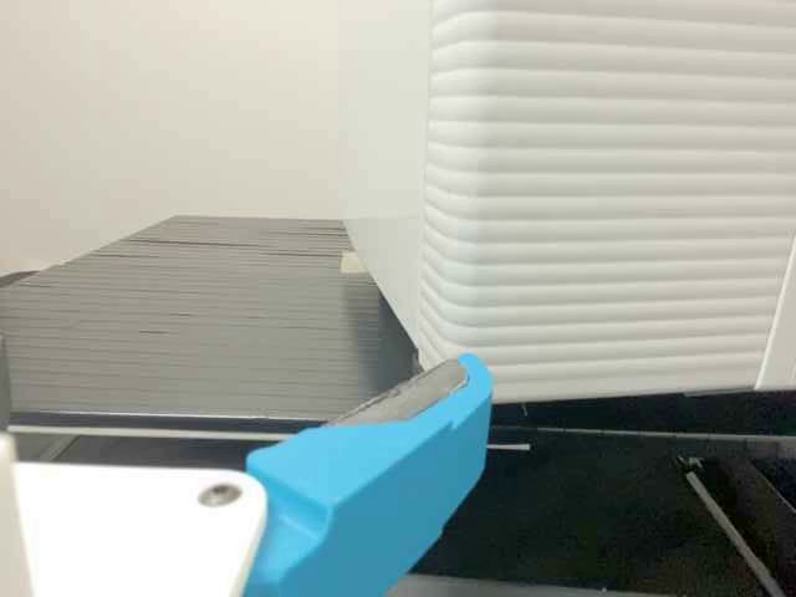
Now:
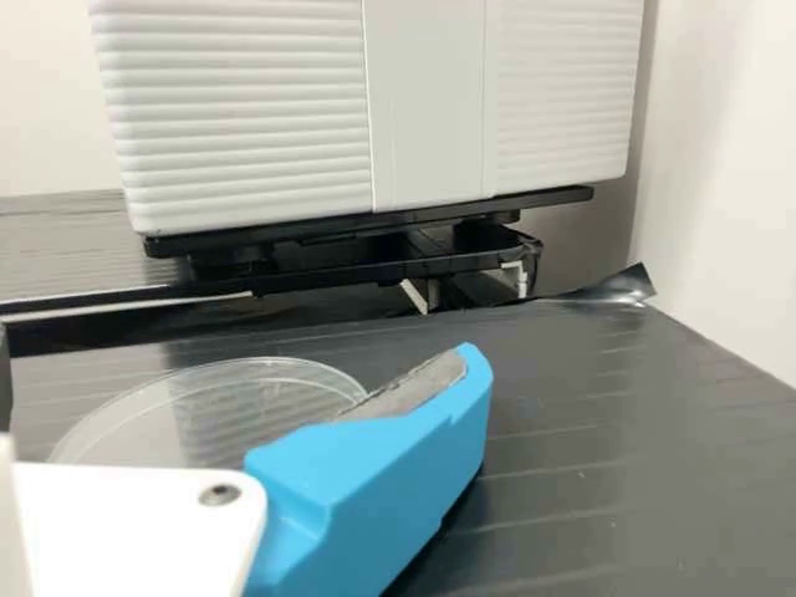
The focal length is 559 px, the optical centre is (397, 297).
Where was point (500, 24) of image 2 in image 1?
out of view
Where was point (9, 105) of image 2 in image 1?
[222, 131]
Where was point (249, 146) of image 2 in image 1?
[613, 299]
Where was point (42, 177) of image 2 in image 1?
[242, 203]
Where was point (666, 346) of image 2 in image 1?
out of view
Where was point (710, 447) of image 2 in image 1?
out of view
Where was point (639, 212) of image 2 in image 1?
out of view
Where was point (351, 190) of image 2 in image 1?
[730, 362]
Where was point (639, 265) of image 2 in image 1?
out of view
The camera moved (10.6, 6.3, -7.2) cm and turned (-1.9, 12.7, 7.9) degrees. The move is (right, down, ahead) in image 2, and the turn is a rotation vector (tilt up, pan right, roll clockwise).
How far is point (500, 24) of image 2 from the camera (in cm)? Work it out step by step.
Match in image 1: out of view, so can't triangulate
Estimated depth ≈ 32.0 cm
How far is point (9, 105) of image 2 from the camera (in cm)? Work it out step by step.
Match in image 1: (222, 131)
Lens distortion: small
Without the rotation = (222, 131) rotated by (1.9, -12.7, -7.9) degrees = (44, 129)
Disparity in x = 44 - 9 = 35 px
Pixels from centre = 44 - 397 = -353 px
Depth = (focal length · move right - pixels from centre · move ahead) / disparity = (559 · 10.6 - (-353) · (-7.2)) / 35 = (5925.4 - 2541.6) / 35 = 3383.8 / 35 = 96.7 cm
